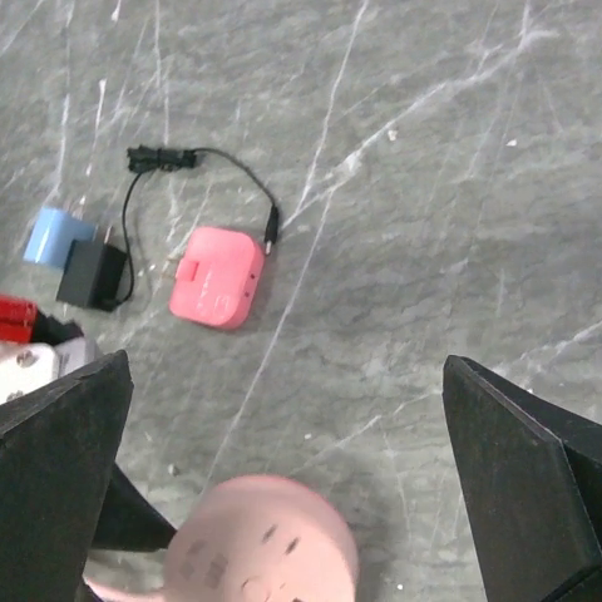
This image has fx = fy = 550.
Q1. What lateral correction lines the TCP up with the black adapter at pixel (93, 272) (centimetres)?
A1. left by 15.0

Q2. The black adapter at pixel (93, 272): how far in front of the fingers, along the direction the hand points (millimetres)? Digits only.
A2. 184

